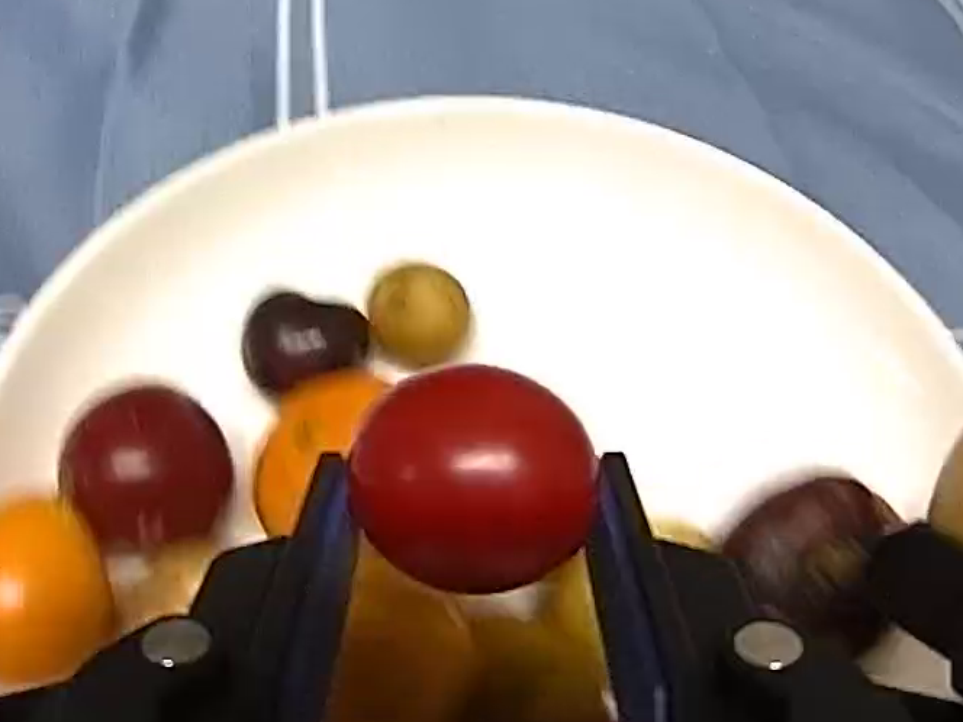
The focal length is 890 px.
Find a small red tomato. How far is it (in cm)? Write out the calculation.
Location: (470, 477)
Edges: (350, 479), (595, 479)
Size in the image = 595 - 350 = 245 px
Physical size ≈ 3.0 cm
Depth = focal length × physical size / size in the image = 890 × 3.0 / 245 = 10.9 cm
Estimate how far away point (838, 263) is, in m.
0.235
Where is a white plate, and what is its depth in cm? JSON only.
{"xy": [721, 332], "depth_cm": 24.3}
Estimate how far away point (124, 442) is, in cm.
16.9
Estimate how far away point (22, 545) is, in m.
0.144
